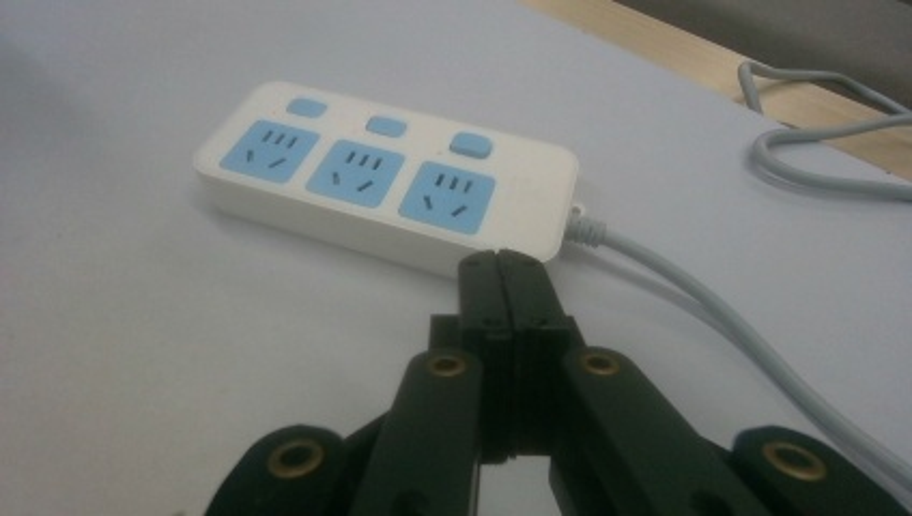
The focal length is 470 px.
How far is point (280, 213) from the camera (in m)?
0.21
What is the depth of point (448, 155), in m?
0.21
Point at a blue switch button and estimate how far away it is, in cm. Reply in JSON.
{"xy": [469, 145], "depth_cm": 21.4}
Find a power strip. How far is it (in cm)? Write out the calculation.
Location: (407, 185)
Edges: (209, 141), (565, 224)
Size in the image = sqrt((565 - 209)^2 + (224 - 141)^2) = 366 px
Actual size ≈ 16.4 cm
Depth = focal length * actual size / size in the image = 470 * 16.4 / 366 = 21.1 cm
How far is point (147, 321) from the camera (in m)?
0.19
